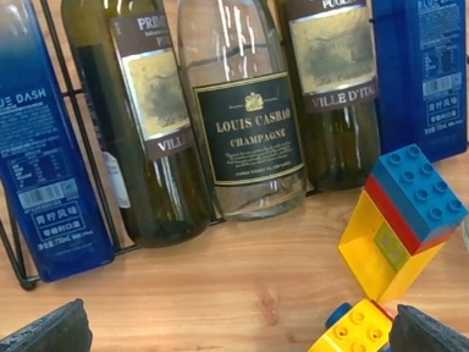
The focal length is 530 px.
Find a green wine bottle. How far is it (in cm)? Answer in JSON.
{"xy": [114, 18], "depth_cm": 36.6}
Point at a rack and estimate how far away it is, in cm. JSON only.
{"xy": [12, 251], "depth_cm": 42.8}
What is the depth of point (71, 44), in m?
0.382
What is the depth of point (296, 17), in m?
0.414
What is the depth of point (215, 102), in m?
0.401
